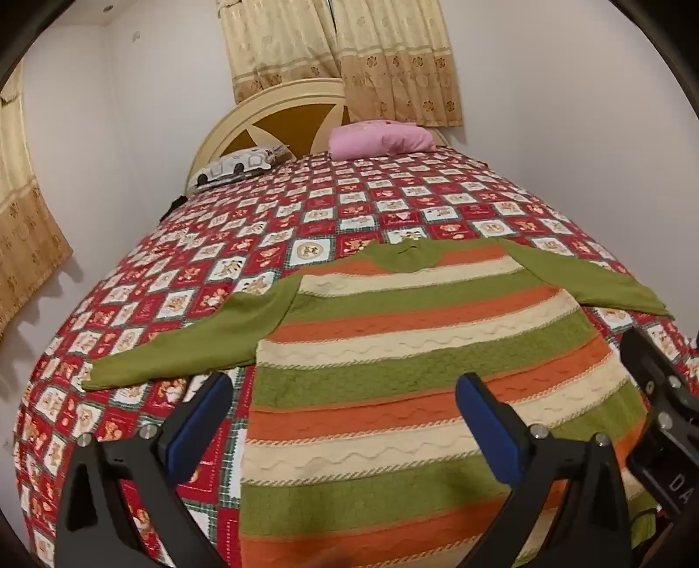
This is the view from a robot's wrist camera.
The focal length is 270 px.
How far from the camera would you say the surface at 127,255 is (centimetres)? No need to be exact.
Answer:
The camera is 84 cm from the surface at 127,255.
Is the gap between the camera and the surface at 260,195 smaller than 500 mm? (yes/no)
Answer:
No
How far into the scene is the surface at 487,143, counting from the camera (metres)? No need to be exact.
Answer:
Depth: 1.49 m.
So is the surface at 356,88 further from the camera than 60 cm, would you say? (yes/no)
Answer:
Yes
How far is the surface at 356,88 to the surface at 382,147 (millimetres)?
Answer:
599 mm or so.
